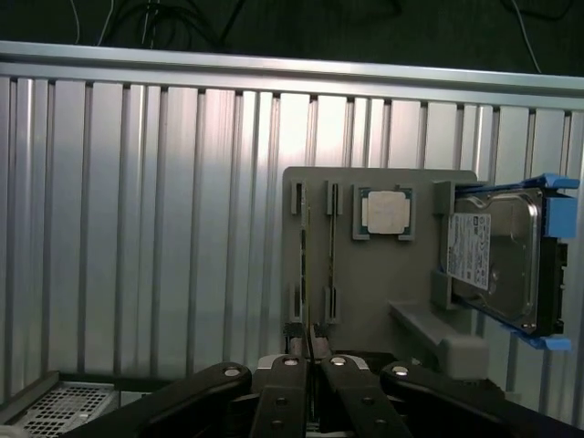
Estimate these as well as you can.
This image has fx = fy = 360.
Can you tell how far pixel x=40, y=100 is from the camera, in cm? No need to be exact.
38 cm

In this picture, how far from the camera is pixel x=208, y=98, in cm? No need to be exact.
38 cm

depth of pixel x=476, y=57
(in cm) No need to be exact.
120 cm

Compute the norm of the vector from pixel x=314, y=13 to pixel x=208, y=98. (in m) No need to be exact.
1.02 m

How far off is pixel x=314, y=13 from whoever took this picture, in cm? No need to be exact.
120 cm

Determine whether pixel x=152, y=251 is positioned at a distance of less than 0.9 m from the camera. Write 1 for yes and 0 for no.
1

